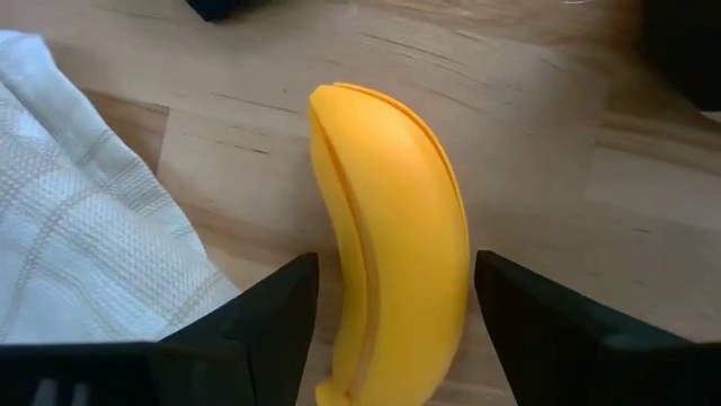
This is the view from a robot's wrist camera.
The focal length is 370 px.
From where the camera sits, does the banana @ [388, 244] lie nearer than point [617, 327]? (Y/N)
N.
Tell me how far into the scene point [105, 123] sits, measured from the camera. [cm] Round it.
12 centimeters.
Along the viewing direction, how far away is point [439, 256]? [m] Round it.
0.10 meters from the camera.
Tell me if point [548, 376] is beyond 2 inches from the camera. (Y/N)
Y.
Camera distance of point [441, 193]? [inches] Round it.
4 inches or so.
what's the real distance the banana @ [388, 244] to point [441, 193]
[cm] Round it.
It comes to 2 centimeters.
